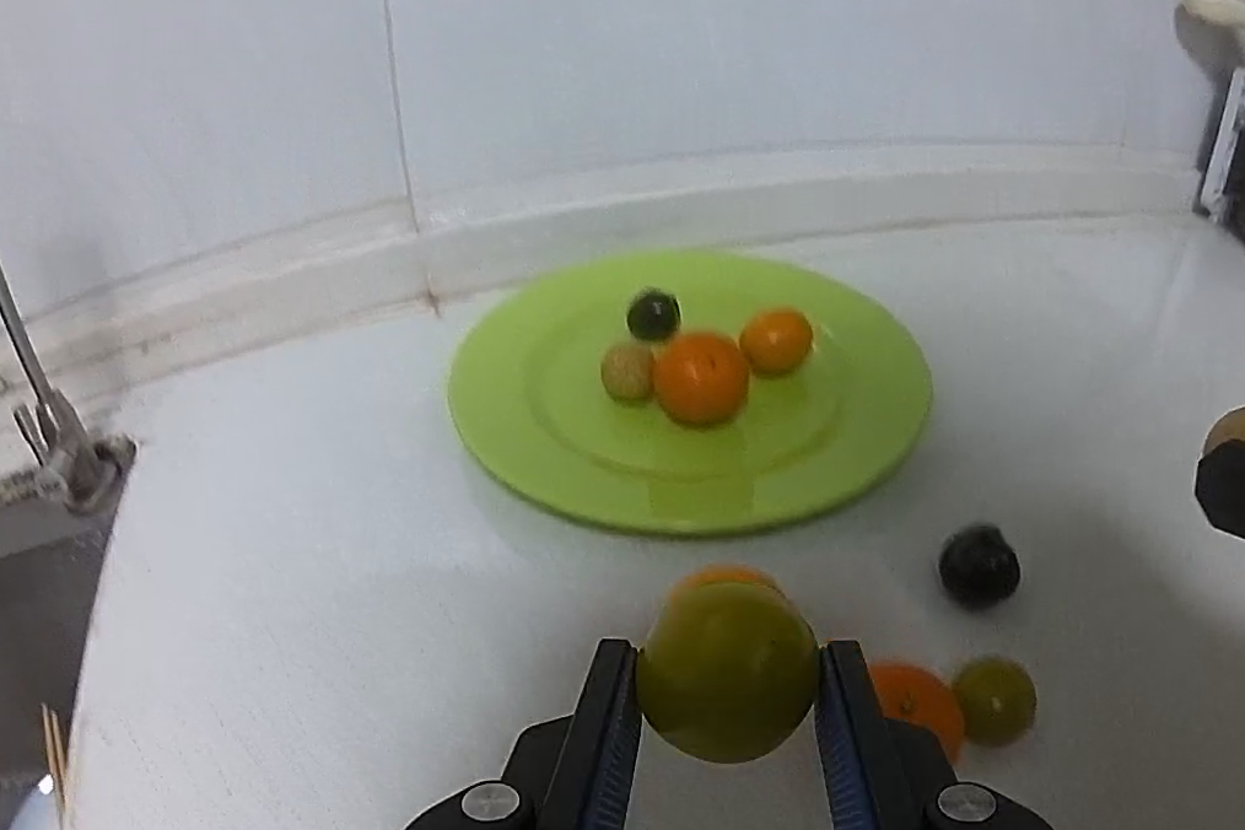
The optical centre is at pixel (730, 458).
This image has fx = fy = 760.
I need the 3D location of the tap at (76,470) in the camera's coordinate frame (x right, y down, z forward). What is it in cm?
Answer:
(-33.8, 0.1, 28.4)
